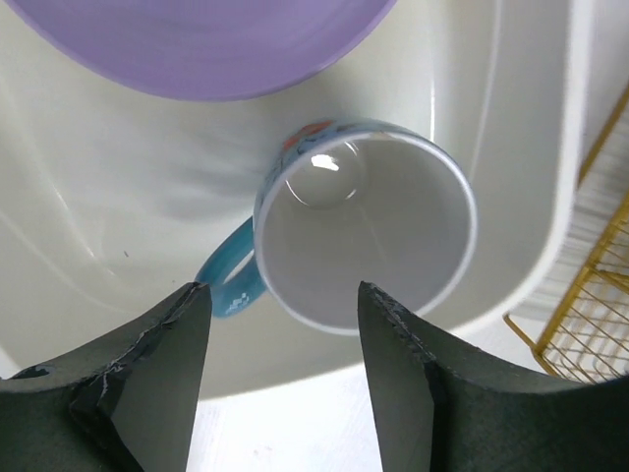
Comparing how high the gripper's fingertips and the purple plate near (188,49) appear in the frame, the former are lower.
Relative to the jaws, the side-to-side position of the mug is 44 millimetres to the right.
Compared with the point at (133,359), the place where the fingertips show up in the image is higher.
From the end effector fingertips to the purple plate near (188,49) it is 127 millimetres.
